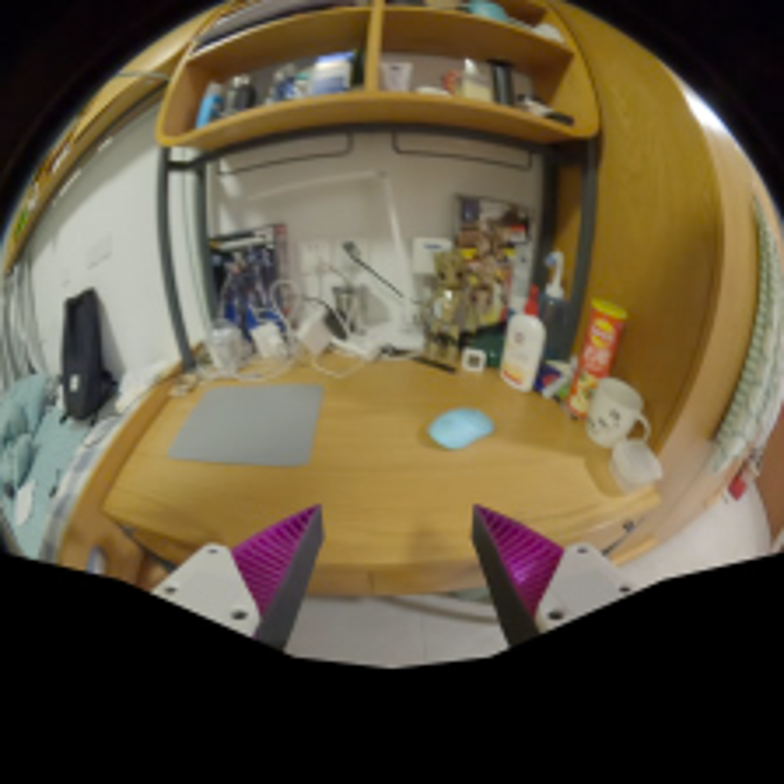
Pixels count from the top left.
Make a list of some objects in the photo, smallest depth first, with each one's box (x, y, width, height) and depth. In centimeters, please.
clear plastic cup: [609, 441, 53, 53]; 34.4 cm
white mug: [588, 378, 63, 70]; 38.5 cm
blue computer mouse: [427, 410, 67, 38]; 44.5 cm
gray mouse pad: [168, 385, 154, 81]; 48.8 cm
white bottle with red cap: [500, 287, 46, 105]; 51.2 cm
clear plastic cup: [206, 318, 36, 56]; 61.0 cm

